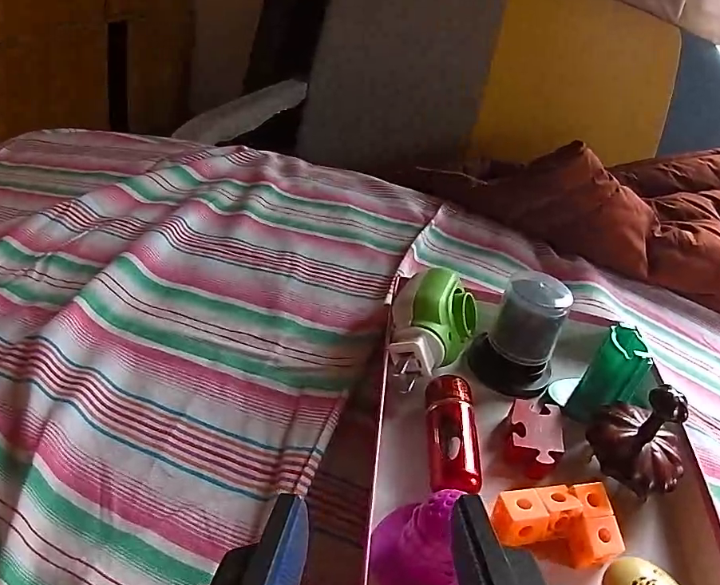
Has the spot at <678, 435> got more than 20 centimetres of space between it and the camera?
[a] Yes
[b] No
a
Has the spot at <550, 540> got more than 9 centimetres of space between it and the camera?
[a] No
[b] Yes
b
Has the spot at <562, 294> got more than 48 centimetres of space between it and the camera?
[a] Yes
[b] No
b
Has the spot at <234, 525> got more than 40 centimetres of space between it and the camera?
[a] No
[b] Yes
a
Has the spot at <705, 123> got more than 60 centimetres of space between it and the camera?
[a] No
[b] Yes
b
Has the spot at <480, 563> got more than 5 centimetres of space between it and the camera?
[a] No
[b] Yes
b
